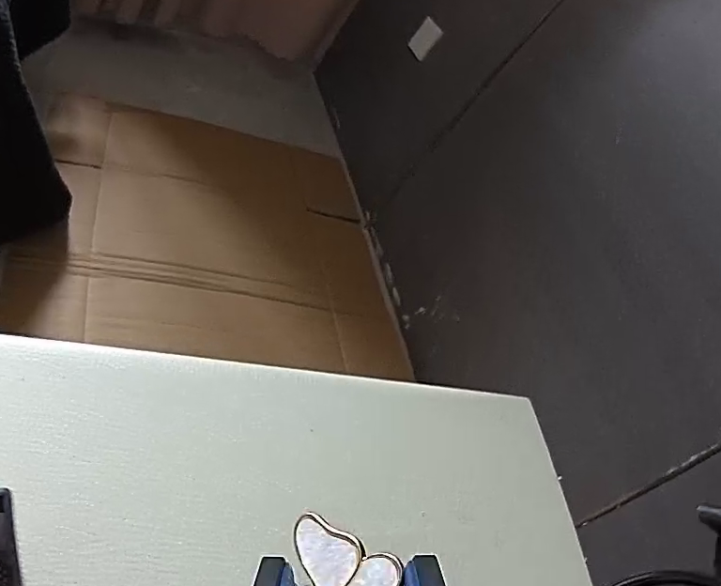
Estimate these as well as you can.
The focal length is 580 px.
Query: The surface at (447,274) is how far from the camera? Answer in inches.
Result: 39.2
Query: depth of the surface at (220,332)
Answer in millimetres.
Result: 859
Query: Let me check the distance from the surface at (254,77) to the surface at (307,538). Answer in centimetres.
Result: 149.1
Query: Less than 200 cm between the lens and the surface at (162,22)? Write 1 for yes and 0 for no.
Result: 1
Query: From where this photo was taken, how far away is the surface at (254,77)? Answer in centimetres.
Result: 144.6
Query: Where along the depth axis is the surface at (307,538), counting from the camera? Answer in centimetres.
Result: 12.3
